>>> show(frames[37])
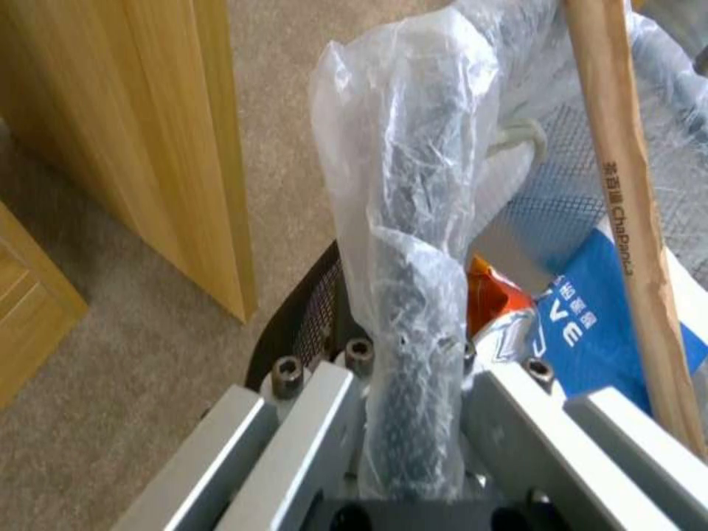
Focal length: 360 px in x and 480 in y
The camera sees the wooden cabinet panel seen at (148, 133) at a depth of 0.286 metres.
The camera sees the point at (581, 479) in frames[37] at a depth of 0.063 metres.
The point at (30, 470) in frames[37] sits 0.356 metres from the camera.
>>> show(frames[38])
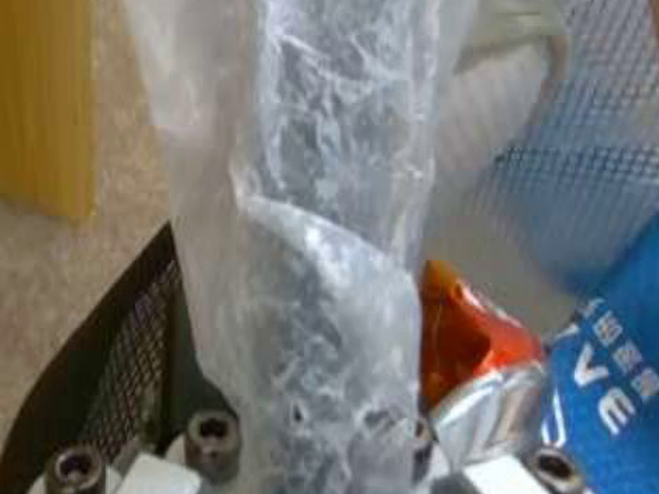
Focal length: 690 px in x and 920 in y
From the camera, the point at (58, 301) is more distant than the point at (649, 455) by 0.342 metres.
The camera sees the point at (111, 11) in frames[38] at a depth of 0.800 metres.
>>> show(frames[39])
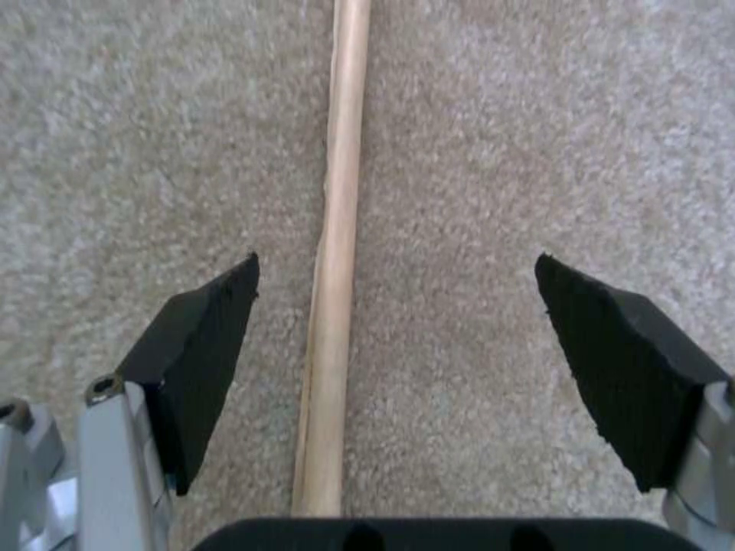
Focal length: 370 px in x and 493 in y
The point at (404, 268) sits 0.158 metres from the camera.
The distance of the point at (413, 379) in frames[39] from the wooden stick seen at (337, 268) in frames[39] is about 0.047 metres.
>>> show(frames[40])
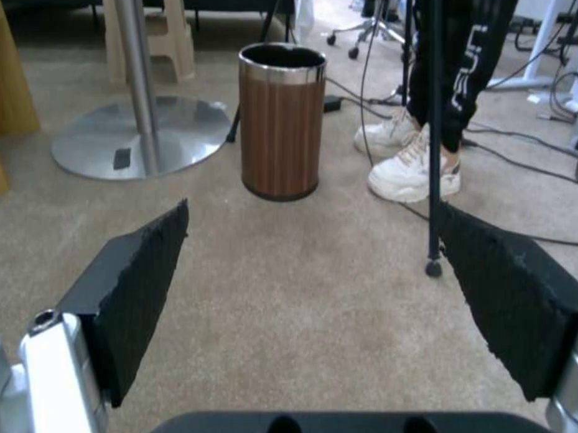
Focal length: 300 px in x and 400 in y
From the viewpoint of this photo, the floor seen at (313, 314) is 0.566 metres away.
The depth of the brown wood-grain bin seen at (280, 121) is 0.719 metres.
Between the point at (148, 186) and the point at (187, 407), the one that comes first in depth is the point at (187, 407).
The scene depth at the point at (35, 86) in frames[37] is 0.351 metres.
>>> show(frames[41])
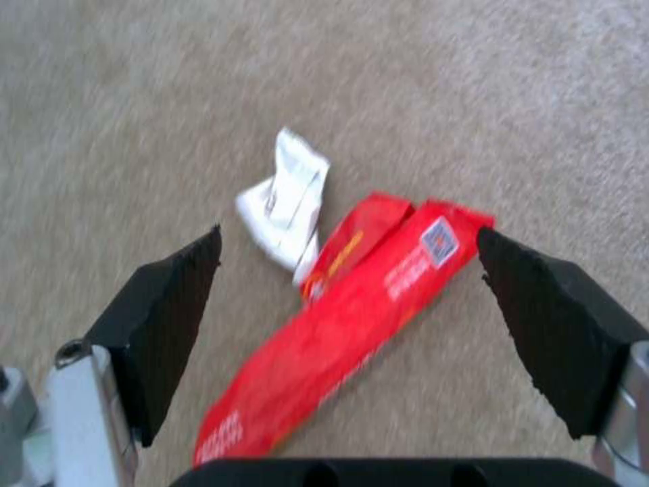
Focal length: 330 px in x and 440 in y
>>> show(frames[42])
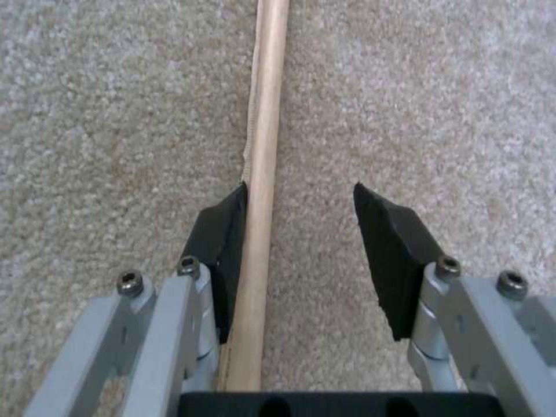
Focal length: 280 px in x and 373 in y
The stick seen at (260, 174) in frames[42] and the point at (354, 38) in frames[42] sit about 0.093 metres from each other.
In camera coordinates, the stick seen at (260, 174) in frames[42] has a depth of 0.127 metres.
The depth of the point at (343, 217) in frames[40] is 0.776 metres.
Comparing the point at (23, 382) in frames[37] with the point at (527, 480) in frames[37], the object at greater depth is the point at (23, 382) in frames[37].
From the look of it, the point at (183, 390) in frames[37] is 0.411 metres from the camera.
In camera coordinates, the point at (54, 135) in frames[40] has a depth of 1.008 metres.
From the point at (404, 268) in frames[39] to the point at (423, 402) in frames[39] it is 0.042 metres.
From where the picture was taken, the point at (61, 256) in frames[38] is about 0.570 metres away.
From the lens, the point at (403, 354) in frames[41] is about 0.248 metres away.
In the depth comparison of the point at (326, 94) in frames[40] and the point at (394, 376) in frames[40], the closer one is the point at (394, 376) in frames[40].
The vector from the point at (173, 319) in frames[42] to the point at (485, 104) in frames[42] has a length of 0.202 metres.
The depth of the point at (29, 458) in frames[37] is 0.360 metres.
